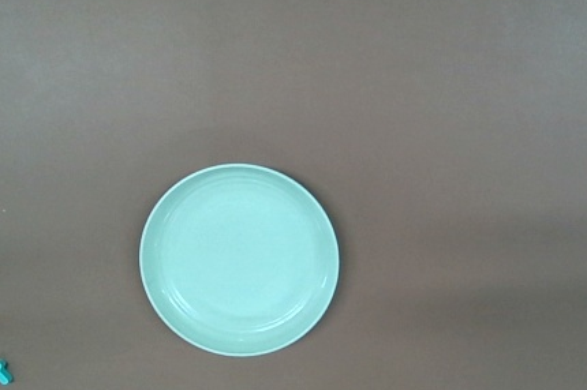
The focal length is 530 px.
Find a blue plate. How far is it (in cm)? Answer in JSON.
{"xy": [238, 246], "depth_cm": 54.2}
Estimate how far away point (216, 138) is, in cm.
52.6
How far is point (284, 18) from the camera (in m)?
0.50
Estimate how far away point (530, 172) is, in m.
0.52
